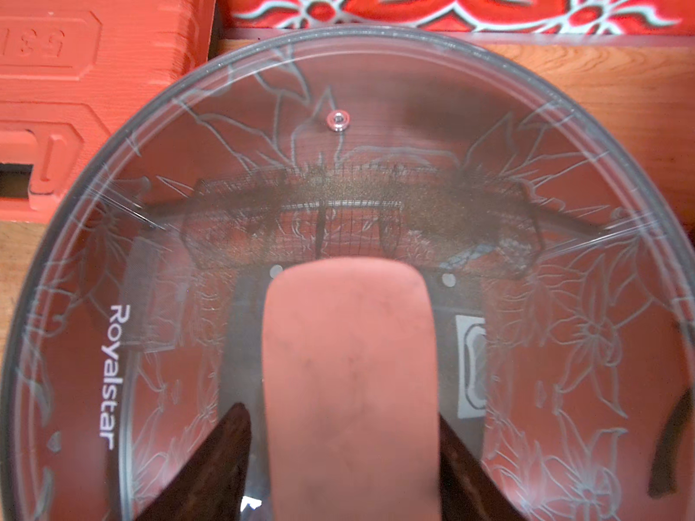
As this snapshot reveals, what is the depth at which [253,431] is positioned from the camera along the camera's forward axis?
9.9 cm

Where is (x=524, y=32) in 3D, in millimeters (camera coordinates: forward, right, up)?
(281, 167, 203)

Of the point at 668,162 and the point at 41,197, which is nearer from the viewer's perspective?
the point at 41,197

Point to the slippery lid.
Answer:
(541, 315)

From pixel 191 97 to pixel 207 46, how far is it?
0.404ft

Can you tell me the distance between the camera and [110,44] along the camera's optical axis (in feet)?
0.613

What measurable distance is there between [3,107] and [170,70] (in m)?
0.112

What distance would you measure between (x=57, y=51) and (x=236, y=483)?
27.6 centimetres

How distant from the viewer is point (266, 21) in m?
0.275

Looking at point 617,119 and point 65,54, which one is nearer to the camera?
point 65,54

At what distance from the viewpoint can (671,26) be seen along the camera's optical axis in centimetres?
27.8

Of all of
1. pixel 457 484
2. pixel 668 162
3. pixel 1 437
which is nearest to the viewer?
pixel 457 484

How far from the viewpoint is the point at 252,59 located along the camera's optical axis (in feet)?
0.449

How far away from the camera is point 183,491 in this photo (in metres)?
0.062

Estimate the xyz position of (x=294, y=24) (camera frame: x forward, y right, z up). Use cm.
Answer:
(27.9, -5.3, 21.8)

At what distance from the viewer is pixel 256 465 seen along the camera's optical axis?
0.086m

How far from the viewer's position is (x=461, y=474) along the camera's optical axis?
6.8 cm

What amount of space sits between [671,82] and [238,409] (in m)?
0.412
